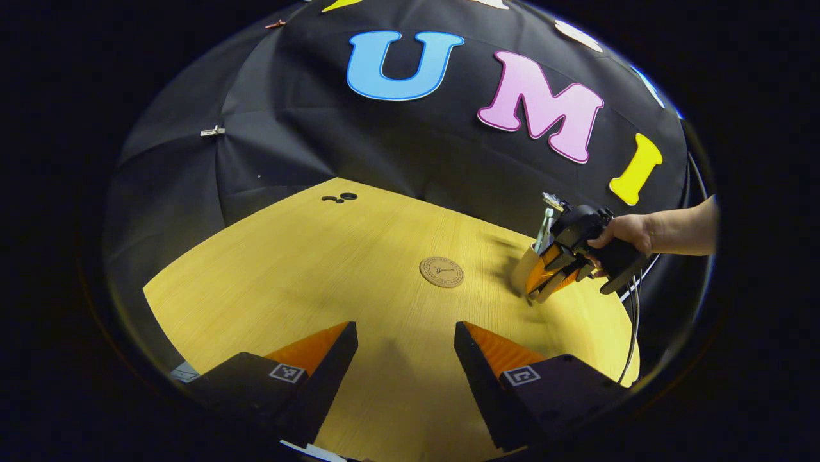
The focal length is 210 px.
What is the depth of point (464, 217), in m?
0.651
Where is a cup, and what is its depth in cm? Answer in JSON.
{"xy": [524, 276], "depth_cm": 35.4}
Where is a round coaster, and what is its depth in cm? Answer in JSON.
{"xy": [442, 272], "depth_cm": 38.4}
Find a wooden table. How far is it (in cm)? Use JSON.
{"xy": [289, 276], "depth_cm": 28.4}
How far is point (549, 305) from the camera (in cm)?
33.8
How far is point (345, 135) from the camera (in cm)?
55.7
